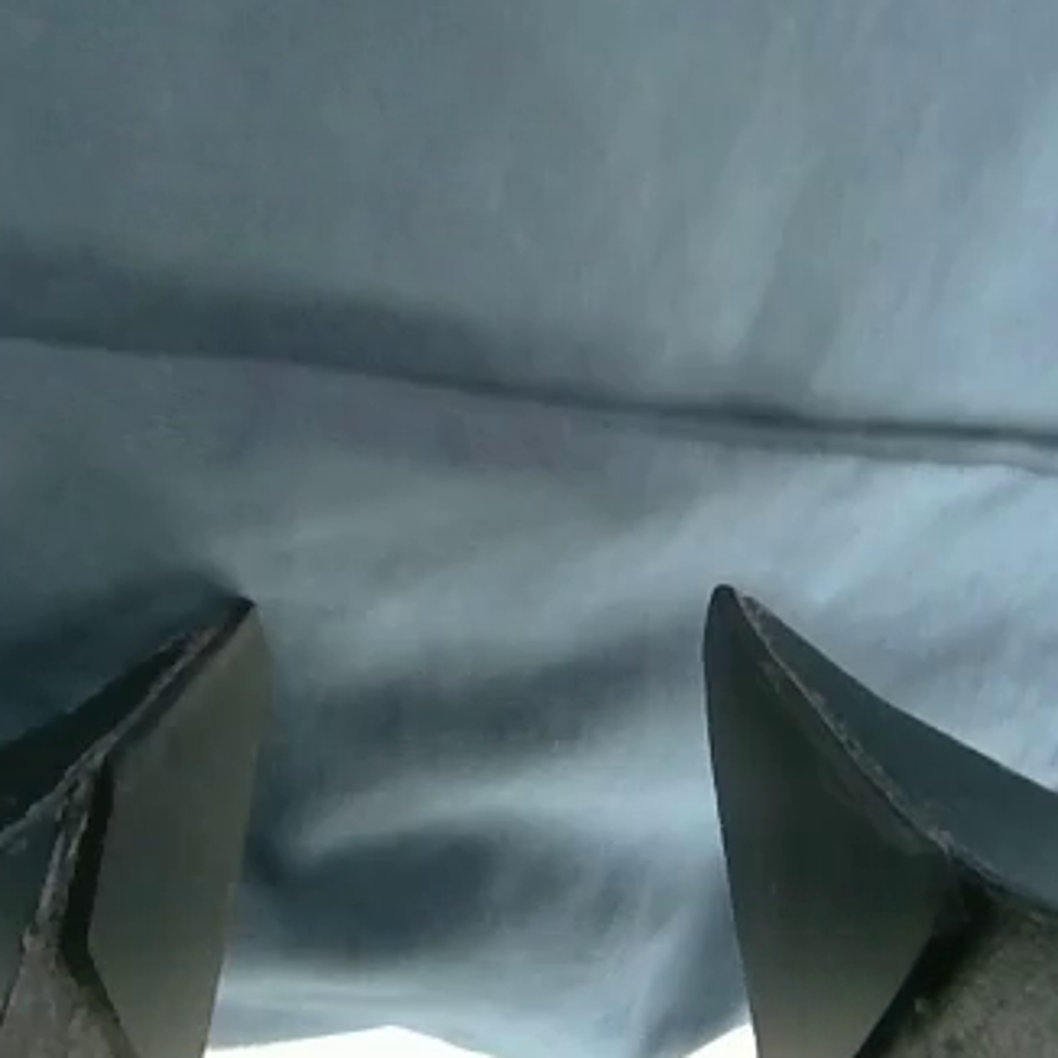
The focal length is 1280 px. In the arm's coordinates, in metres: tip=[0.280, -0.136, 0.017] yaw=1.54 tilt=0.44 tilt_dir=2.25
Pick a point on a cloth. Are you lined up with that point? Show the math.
Cloth: pixel (459, 176)
Spot straight below the gripper: (450, 587)
Gap right in the picture ~ 0.001 m
Gap up in the picture ~ 0.053 m
Picture right, in the arm's axes = (cos(yaw), sin(yaw)) = (cos(1.54), sin(1.54)) = (0.031, 1.000)
Picture up, in the arm's axes = (-sin(yaw), cos(yaw)) = (-1.000, 0.031)
Move = gap right * picture right + gap up * picture up = 0.001 * (0.031, 1.000) + 0.053 * (-1.000, 0.031) = (-0.053, 0.003) m
Goal = tip + move = (0.280, -0.136) + (-0.053, 0.003) = (0.227, -0.133) m
Length of the move = sqrt((-0.053)**2 + 0.003**2) = 0.053 m
Lined up (within 0.02 m)? 0.053 >= 0.02, so no
